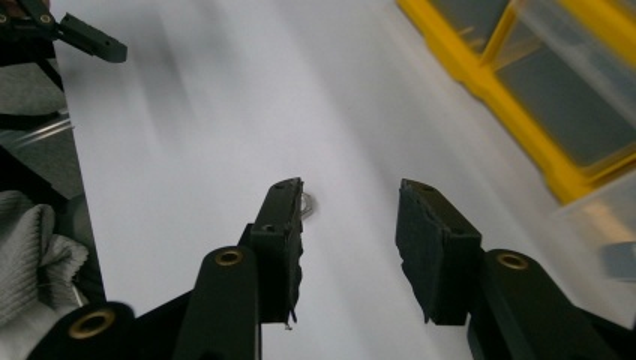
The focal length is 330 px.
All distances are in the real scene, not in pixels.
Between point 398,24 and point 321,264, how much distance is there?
0.833 ft

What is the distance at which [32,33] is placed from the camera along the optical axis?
0.730 ft

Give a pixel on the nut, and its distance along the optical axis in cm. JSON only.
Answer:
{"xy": [309, 204], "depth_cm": 26.6}

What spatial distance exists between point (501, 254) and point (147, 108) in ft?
1.132

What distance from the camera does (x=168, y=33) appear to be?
367mm

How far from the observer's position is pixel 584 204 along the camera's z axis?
220 mm

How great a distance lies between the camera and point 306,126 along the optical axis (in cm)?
30.0

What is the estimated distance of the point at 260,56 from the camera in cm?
33.9

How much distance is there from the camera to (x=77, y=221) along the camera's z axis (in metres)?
0.374

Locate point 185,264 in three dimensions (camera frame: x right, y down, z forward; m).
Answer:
(-0.106, 0.068, 0.262)

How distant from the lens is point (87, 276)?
360 mm

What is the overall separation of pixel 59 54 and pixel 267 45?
24.5 centimetres

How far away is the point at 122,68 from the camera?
13.91 inches

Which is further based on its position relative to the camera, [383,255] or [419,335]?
[383,255]

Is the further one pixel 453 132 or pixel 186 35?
pixel 186 35

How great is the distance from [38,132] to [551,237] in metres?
1.472

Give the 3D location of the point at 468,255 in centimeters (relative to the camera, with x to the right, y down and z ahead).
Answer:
(3.3, 1.6, 7.1)

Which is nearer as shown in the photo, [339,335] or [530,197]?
[339,335]
